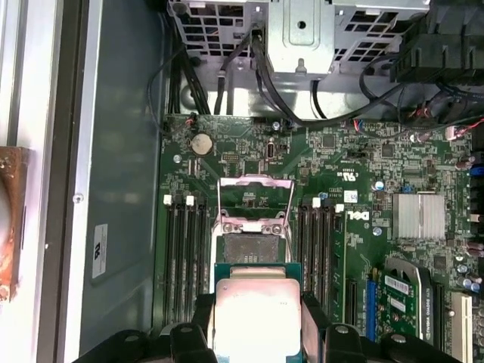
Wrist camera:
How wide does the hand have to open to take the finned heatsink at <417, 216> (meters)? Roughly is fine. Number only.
0.05
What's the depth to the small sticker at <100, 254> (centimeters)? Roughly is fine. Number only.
18
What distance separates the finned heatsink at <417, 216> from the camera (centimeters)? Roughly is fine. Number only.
28
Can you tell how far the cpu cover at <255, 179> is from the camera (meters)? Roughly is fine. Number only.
0.28
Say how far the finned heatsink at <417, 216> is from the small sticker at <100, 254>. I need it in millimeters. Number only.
268
